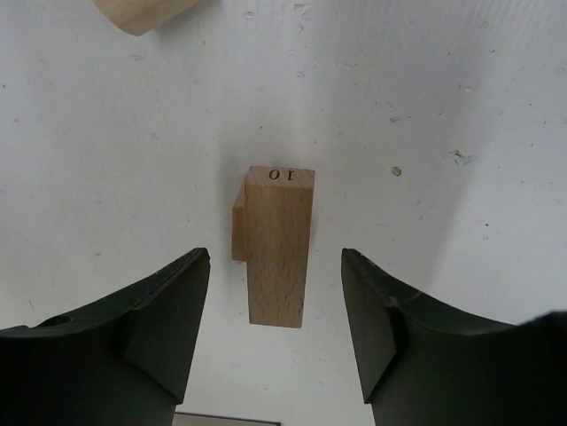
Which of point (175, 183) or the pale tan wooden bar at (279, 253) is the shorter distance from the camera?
the pale tan wooden bar at (279, 253)
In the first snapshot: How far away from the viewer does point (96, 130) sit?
approximately 6.2in
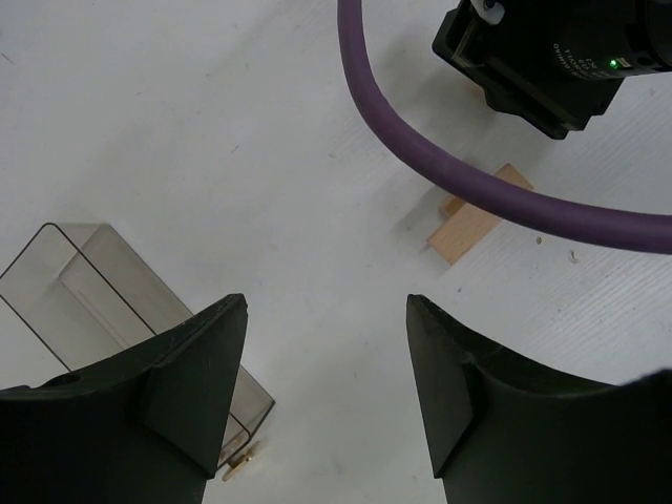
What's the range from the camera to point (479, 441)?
approximately 2.8in
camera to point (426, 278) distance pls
approximately 12.8in
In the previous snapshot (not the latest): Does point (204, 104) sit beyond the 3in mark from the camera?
yes
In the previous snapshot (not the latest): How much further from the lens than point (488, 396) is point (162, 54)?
approximately 3.6in
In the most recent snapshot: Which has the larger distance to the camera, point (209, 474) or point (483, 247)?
point (483, 247)
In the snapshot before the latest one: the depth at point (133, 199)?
approximately 7.0in
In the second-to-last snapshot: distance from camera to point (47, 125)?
approximately 6.3in
